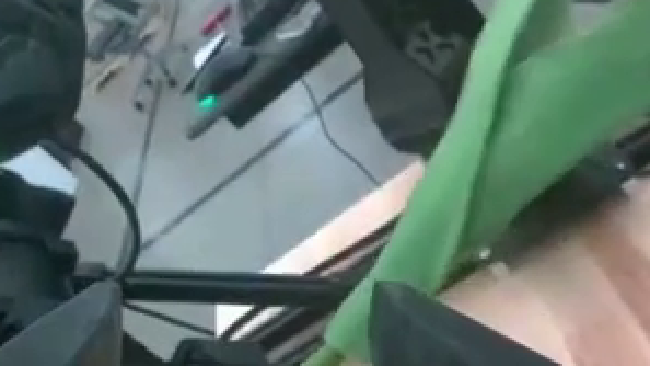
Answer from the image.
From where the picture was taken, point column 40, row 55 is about twenty-nine centimetres away.
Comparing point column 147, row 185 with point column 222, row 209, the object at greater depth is point column 147, row 185.
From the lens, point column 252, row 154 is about three hundred seventeen centimetres away.
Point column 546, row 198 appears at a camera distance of fifty-eight centimetres.
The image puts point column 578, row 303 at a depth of fifty-two centimetres.
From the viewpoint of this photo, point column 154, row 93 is four hundred eighty-six centimetres away.
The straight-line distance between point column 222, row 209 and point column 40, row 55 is two hundred seventy-six centimetres.
